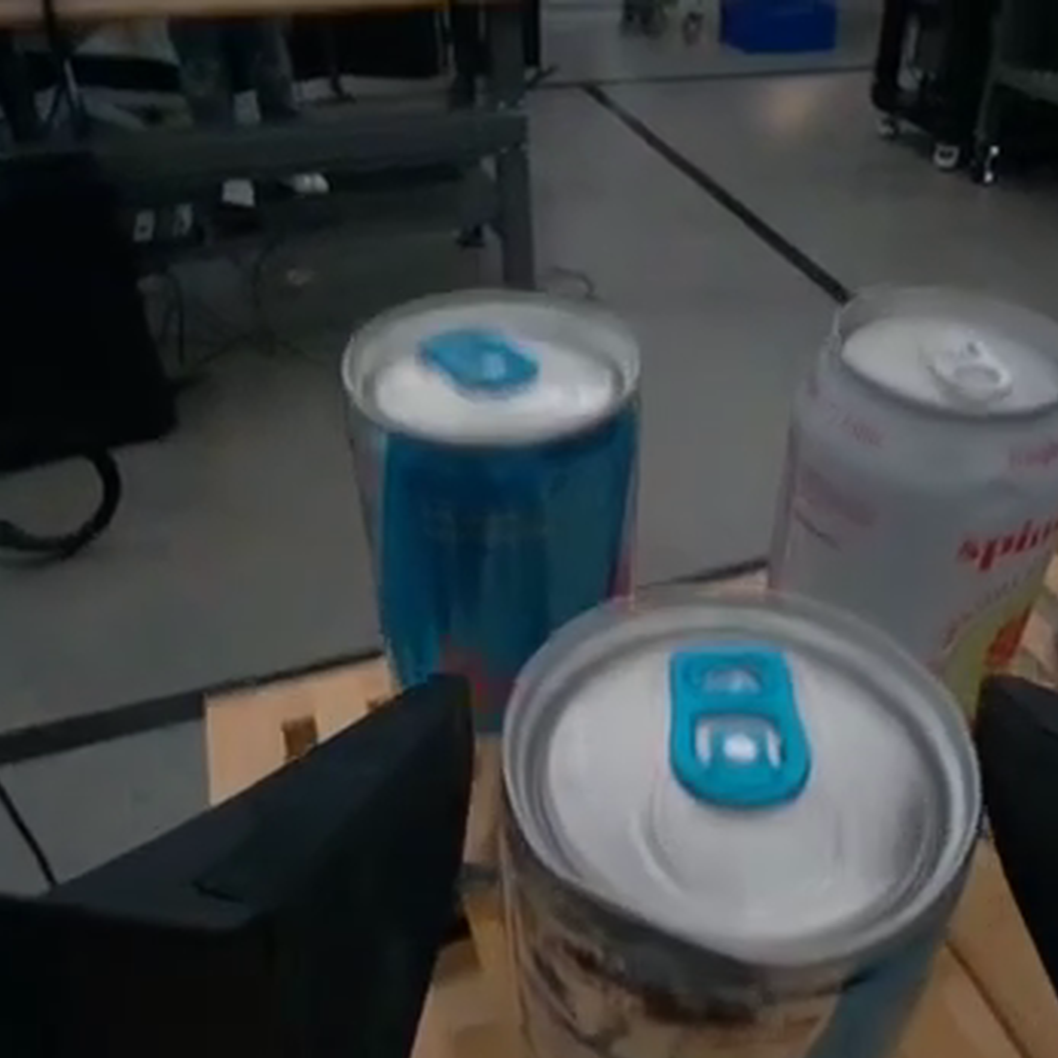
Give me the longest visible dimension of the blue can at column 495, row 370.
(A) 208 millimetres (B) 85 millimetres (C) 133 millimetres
(B) 85 millimetres
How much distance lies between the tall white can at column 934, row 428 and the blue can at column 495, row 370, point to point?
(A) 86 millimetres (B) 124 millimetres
(A) 86 millimetres
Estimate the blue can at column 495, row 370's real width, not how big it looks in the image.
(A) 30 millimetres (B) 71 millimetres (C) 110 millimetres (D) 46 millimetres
(D) 46 millimetres
